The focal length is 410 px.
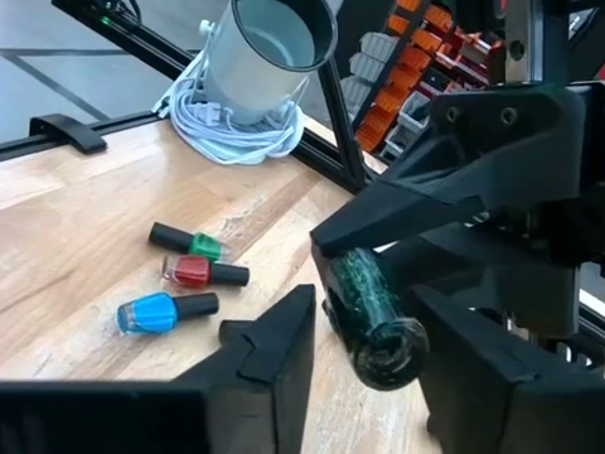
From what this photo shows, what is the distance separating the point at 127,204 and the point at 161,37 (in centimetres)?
39.1

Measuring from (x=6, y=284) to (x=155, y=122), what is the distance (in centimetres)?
26.5

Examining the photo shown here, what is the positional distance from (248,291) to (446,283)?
21.6cm

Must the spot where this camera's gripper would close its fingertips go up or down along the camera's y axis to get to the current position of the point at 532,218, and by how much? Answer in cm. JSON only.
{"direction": "up", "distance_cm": 2.2}

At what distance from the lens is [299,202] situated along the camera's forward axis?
0.464 m

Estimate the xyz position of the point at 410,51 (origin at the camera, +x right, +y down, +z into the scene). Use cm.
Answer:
(58.2, -94.7, 217.5)

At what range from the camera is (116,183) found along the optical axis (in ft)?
1.147

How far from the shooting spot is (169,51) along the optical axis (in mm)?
604

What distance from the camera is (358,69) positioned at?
2.420m

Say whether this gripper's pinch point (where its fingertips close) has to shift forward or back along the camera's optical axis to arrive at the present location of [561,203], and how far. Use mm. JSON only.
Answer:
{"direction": "forward", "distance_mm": 19}

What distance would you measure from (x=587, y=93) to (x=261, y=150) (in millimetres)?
374

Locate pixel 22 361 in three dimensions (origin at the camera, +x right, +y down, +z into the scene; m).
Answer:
(-0.142, 0.068, 0.210)

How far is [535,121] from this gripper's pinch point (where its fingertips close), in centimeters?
7.1

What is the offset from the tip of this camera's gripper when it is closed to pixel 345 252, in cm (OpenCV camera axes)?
(-0.3, -1.2, 0.2)

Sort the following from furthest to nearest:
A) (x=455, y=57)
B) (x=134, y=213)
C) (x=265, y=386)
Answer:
(x=455, y=57) > (x=134, y=213) > (x=265, y=386)

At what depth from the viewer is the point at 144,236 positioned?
1.039 ft

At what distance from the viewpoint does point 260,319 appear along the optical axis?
0.082 m

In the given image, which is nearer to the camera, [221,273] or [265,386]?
[265,386]

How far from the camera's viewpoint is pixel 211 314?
0.915 feet

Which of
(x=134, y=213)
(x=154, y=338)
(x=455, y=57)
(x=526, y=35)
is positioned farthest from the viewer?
(x=455, y=57)

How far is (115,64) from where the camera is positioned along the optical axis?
8.416 feet

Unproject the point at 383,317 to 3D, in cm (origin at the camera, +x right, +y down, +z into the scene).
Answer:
(1.7, 1.9, 8.7)

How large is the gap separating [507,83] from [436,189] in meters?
0.049

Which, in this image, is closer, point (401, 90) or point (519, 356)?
point (519, 356)

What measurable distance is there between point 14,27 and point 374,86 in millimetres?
2076

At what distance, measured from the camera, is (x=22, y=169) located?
314 millimetres

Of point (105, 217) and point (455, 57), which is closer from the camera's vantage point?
point (105, 217)
